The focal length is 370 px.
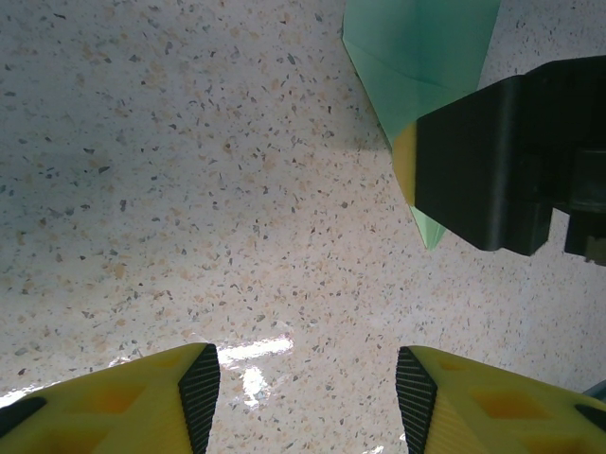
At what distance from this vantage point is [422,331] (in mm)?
234

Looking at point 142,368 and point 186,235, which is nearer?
point 142,368

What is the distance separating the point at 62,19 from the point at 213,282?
0.355 feet

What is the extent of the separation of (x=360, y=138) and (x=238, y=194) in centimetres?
7.4

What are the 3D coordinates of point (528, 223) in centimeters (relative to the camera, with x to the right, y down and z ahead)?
(7.7, -0.1, 12.4)

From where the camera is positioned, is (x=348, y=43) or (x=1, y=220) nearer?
(x=1, y=220)

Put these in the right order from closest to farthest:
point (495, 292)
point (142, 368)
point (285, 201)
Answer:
point (142, 368) < point (285, 201) < point (495, 292)

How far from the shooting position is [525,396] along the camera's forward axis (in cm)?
6.4

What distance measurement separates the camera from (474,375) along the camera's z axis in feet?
0.23

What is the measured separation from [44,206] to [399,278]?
0.18 meters

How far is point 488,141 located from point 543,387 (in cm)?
8.3

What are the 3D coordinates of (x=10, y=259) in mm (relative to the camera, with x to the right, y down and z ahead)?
(-96, 11, 120)

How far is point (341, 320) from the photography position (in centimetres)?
19.7

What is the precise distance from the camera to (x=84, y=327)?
0.436 feet

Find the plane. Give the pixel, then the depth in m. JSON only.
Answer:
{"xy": [417, 58], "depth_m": 0.210}

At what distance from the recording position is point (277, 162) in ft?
0.55

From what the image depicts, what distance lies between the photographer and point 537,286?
1.015 ft

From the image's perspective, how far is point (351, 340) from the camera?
20.3cm
